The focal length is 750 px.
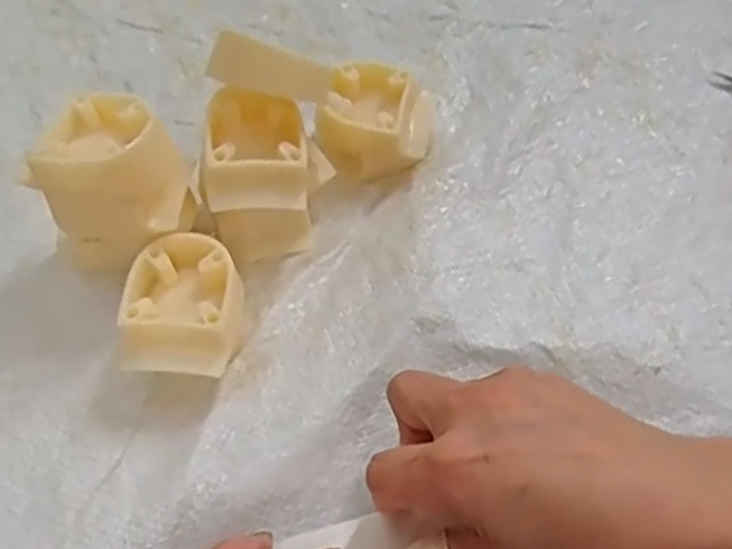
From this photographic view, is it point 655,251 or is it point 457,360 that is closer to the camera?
point 457,360

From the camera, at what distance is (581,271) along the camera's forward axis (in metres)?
0.372

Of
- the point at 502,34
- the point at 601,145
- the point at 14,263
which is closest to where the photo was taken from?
the point at 14,263

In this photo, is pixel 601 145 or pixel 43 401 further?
pixel 601 145

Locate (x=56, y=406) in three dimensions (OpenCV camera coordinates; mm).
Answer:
(-136, 58, 333)

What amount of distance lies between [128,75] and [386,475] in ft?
1.004

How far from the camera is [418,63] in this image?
46.0 cm

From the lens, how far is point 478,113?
436mm

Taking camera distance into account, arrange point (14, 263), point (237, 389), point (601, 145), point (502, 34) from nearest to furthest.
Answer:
point (237, 389) → point (14, 263) → point (601, 145) → point (502, 34)

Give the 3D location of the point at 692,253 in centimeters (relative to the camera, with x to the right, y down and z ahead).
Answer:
(16.7, -1.1, 38.2)

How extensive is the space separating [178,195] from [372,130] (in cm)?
10.6

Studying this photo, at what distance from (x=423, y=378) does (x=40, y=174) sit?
178 mm

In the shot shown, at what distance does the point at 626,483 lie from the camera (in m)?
0.229

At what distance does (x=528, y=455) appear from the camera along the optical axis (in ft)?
0.790

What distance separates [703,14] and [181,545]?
45.0cm

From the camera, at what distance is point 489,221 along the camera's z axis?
39.2 cm

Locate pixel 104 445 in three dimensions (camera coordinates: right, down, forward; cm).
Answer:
(-11.1, 7.3, 32.2)

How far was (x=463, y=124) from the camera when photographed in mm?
432

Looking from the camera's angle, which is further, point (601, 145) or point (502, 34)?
point (502, 34)

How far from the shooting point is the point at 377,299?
35.9 centimetres

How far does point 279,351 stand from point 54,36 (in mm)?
264

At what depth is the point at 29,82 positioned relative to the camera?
1.463 ft

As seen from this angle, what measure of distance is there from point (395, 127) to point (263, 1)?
168mm
